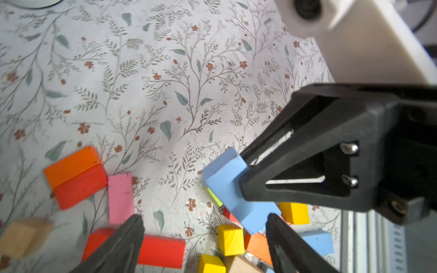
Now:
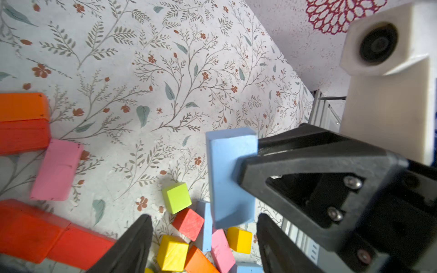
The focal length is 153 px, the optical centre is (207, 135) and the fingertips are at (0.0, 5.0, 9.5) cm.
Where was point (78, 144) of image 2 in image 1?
[127, 173]
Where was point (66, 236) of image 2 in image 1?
[143, 245]
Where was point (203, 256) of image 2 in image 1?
[261, 236]
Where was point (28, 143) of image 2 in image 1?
[95, 185]
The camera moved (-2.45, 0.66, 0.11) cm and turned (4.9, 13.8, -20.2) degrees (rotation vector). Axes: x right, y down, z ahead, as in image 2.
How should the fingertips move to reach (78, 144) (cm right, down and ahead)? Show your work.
Same point in image 1: (127, 173)
Lens distortion: small
With the camera's turn undone = (127, 173) rotated by (-4.9, -13.8, 20.2) degrees = (57, 152)
Parallax in x = 57 - 78 = -21 px
Pixels from centre = 57 - 207 = -150 px
Depth = (focal length * move right - pixels from centre * move ahead) / parallax = (153 * (-2.45) - (-150) * 0.11) / (-21) = (-374.85 - (-16.5)) / (-21) = -358.35 / (-21) = 17.1 cm
Right of the camera = (x - centre x) * depth / focal length = (78 - 207) * 17.1 / 153 = -14.4 cm
Down from the camera = (y - centre y) * depth / focal length = (144 - 135) * 17.1 / 153 = 1.0 cm
Offset = (right, down, depth) - fingertips = (-14.4, 1.0, 17.1) - (0.0, 5.0, 9.5) = (-14.4, -4.0, 7.6) cm
Between the fingers? no
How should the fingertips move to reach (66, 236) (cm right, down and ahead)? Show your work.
Same point in image 1: (143, 245)
Lens distortion: small, but non-square pixels can throw off triangulation
Estimated depth: about 15.5 cm
Right of the camera: about -14.4 cm
Down from the camera: about 9.7 cm
Offset = (right, down, depth) - fingertips = (-14.4, 9.7, 15.5) - (0.0, 5.0, 9.5) = (-14.4, 4.7, 6.0) cm
Between the fingers? no
